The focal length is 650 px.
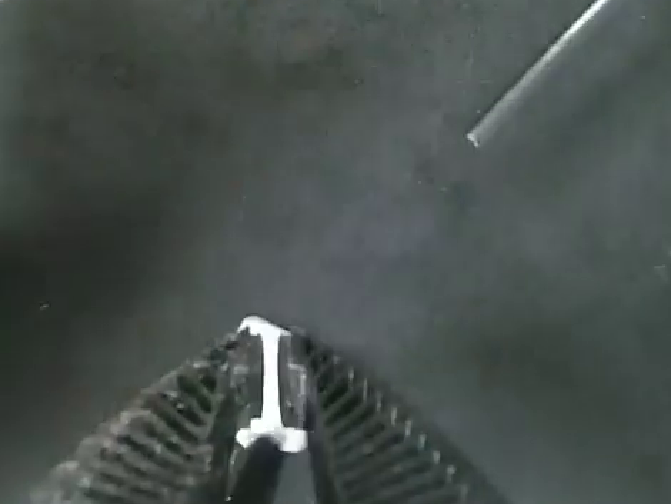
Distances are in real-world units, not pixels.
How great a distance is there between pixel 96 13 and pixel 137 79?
0.081 feet

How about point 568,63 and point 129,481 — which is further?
point 568,63

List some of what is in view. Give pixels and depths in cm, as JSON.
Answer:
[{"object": "black lead", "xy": [577, 30], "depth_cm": 22.7}]

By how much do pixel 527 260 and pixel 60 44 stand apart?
18.0 cm

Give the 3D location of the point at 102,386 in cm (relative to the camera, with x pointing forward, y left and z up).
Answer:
(23.9, 8.7, -5.0)

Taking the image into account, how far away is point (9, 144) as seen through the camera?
0.731ft

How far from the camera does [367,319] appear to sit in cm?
24.1

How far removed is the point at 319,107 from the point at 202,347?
0.097 meters

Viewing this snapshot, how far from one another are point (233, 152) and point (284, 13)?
1.96 inches

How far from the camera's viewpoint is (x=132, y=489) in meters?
0.089

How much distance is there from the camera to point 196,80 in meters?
0.223

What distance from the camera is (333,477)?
3.73 inches

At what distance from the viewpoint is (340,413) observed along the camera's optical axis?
108 mm

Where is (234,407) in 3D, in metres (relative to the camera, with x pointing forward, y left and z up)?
(0.113, 0.018, -0.027)

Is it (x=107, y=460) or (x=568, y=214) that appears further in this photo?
(x=568, y=214)

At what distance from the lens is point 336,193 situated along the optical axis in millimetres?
233

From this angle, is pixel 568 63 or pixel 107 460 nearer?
pixel 107 460

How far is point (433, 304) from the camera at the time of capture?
0.792 feet
